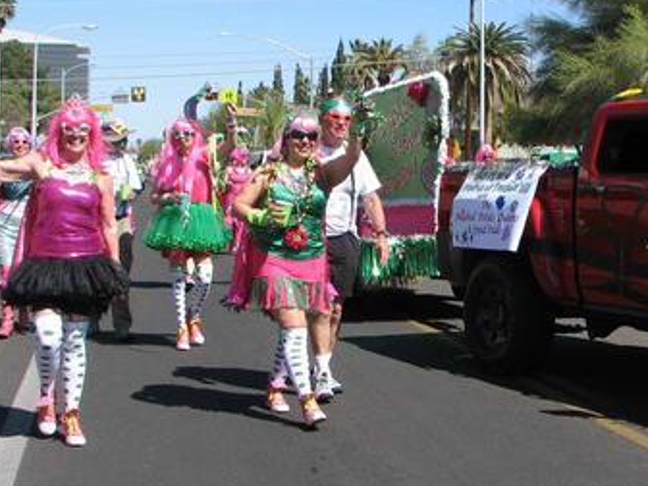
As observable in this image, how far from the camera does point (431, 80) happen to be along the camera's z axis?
451 inches

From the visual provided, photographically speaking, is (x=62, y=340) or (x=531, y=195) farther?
(x=531, y=195)

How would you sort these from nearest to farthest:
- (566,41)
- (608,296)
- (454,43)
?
1. (608,296)
2. (566,41)
3. (454,43)

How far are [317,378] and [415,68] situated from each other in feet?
196

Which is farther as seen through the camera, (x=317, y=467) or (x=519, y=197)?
(x=519, y=197)

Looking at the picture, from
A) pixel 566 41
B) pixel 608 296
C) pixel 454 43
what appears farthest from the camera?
pixel 454 43

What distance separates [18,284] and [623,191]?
3712 millimetres

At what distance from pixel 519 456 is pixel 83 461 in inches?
90.7

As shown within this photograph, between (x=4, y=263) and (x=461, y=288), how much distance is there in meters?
4.27

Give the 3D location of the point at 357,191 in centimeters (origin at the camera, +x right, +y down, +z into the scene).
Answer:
(23, -35, 787)

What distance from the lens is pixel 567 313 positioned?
8.06m

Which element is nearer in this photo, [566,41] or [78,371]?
[78,371]

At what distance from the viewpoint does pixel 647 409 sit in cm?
735

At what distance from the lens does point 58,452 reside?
6516 mm

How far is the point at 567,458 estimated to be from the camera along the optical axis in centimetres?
616

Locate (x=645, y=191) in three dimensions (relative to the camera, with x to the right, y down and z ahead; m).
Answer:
(2.01, -0.32, 7.15)

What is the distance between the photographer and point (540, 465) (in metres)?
6.02

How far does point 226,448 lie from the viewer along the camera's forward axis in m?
6.52

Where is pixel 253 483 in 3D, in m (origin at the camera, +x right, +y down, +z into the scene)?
(-0.34, 1.17, 5.82)

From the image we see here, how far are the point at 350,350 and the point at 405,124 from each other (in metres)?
2.99

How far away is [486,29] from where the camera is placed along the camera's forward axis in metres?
55.2

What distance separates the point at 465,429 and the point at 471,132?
4626cm

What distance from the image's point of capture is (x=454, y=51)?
55.3 meters
